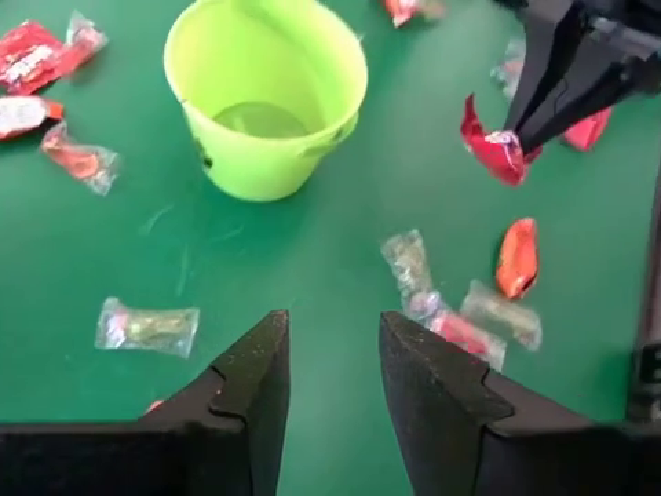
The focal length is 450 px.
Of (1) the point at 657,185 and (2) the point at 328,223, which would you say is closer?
(2) the point at 328,223

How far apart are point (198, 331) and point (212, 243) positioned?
0.253 ft

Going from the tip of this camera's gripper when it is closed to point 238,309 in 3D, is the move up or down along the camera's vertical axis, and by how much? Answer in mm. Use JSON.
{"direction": "down", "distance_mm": 30}

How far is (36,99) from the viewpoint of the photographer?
37.2cm

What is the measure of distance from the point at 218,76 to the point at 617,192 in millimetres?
430

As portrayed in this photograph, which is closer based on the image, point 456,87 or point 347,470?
point 347,470

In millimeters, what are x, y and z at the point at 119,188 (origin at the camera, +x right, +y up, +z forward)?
(-186, 53, 379)

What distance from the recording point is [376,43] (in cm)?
50.9

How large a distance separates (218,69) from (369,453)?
1.123ft

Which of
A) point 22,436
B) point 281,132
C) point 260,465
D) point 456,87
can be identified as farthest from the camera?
point 456,87

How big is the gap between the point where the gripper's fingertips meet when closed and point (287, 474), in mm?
264

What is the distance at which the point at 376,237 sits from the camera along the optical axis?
0.42 meters

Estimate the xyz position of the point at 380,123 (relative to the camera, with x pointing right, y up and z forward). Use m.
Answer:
(0.051, 0.129, 0.467)

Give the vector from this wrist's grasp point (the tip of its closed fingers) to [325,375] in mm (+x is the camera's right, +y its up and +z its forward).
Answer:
(-6, -83, 250)

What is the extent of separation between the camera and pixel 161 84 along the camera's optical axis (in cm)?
42.7

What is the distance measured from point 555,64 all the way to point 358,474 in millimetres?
304

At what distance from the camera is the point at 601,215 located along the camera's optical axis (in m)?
0.48

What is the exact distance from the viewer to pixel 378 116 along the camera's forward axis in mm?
469

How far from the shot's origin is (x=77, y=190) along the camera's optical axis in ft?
1.21

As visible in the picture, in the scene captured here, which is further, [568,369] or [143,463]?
[568,369]

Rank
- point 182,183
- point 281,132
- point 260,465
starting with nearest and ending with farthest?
point 260,465, point 182,183, point 281,132

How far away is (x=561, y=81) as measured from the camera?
0.26m

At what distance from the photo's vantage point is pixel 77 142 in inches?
15.00

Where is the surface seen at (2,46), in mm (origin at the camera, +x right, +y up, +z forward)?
(-306, 189, 391)

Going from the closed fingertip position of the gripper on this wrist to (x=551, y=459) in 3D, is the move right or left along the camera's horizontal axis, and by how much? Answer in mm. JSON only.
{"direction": "right", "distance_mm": 21}

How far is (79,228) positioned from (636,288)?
523mm

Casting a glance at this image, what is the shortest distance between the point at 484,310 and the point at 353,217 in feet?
0.47
